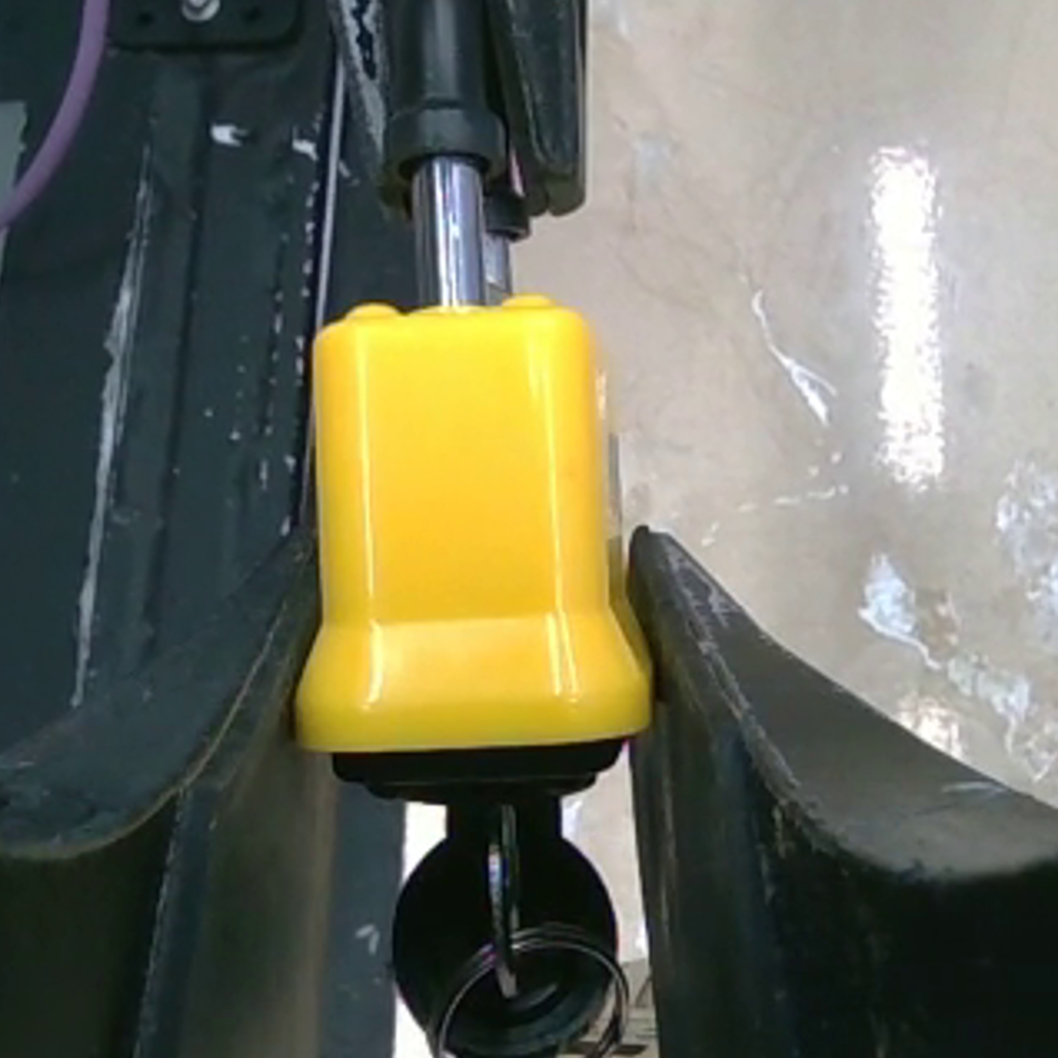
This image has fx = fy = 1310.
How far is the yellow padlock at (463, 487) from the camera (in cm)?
10.1
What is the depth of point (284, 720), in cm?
9.9
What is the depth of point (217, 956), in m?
0.077
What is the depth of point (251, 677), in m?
0.098
